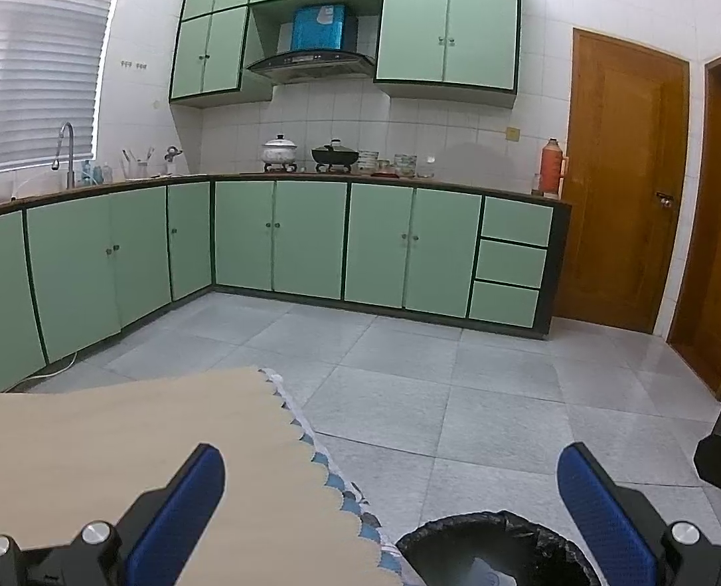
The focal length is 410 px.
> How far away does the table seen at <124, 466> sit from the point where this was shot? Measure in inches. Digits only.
14.5
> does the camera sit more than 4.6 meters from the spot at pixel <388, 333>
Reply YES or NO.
NO
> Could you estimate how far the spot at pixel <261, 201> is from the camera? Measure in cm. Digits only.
242.0
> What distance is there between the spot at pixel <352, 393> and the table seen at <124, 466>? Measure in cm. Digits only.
120.1
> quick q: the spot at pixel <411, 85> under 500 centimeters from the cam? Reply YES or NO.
YES
